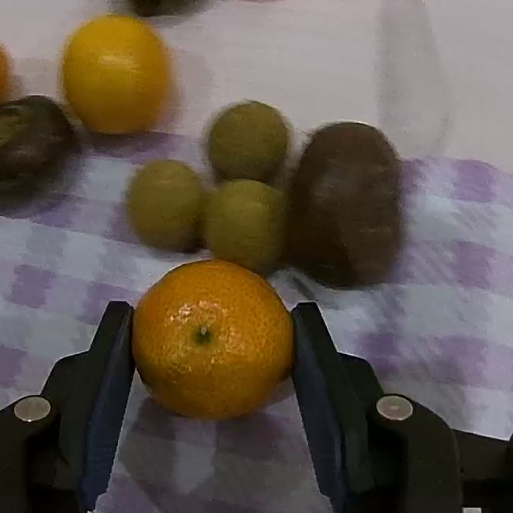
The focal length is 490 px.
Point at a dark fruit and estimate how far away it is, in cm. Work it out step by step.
Location: (347, 180)
Edges: (343, 286), (348, 122)
Size in the image = √((348 - 343)² + (286 - 122)²) = 164 px
Real size ≈ 4.1 cm
Distance from the camera = focal length × real size / size in the image = 490 × 4.1 / 164 = 12.2 cm
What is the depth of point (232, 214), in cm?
12.2
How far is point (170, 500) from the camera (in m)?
0.111
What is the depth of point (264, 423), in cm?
11.8
